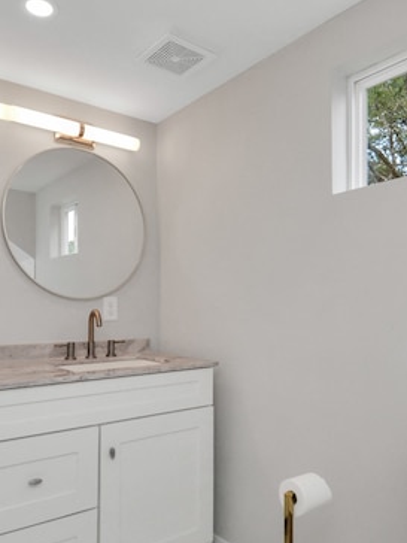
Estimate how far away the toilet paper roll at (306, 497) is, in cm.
109.4
